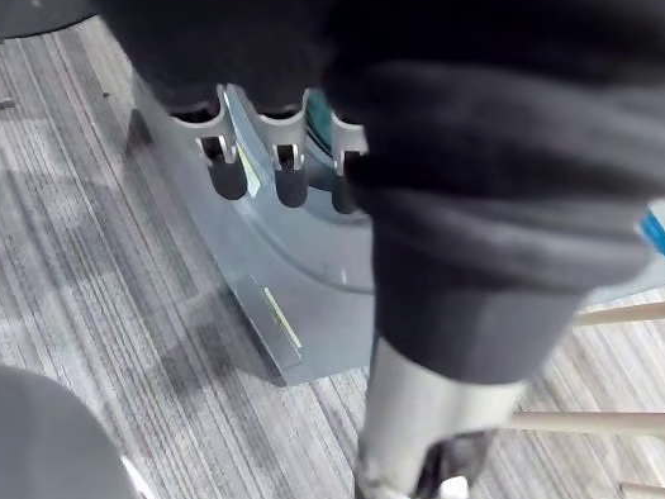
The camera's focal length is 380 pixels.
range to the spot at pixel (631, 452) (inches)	35
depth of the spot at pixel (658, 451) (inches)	37
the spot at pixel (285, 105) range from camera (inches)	4
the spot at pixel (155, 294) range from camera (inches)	23
